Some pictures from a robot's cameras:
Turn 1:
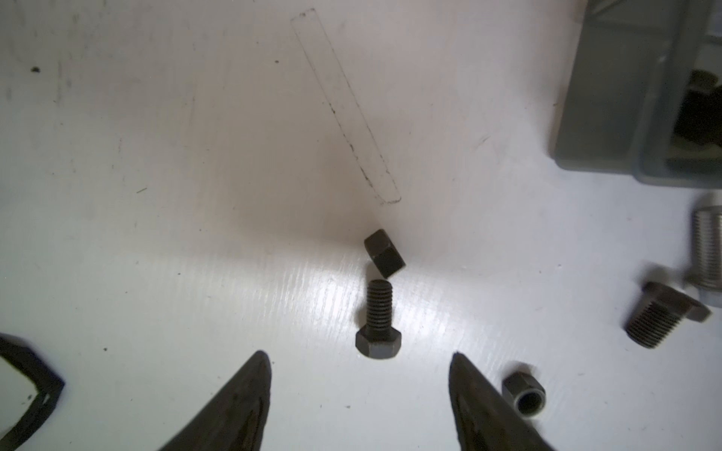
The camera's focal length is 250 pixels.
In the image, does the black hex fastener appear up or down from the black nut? Up
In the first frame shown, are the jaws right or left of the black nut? Left
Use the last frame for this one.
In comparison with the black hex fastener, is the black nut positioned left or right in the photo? Right
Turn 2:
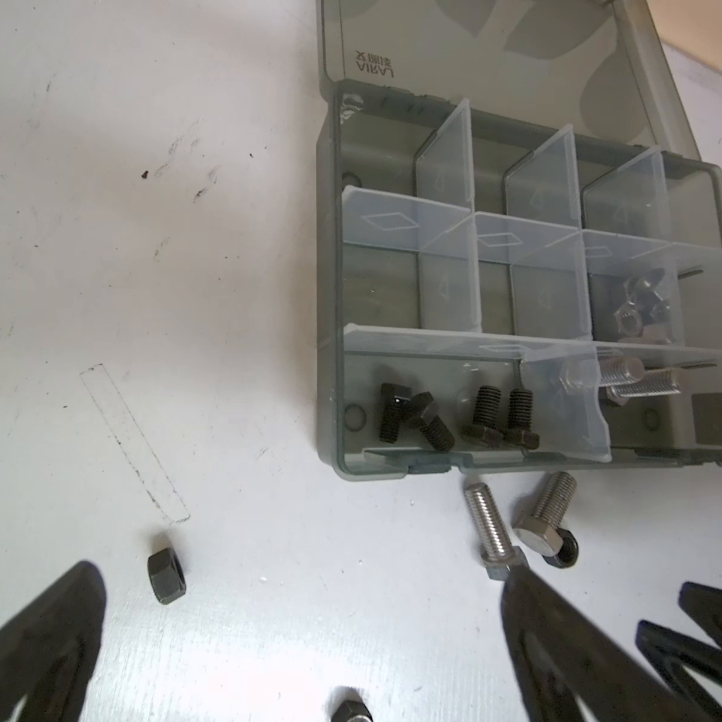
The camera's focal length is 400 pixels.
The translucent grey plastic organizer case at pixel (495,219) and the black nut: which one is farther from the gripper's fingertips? The translucent grey plastic organizer case
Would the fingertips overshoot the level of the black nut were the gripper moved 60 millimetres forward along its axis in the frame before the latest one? Yep
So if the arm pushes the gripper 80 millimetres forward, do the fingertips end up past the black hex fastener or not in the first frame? Yep
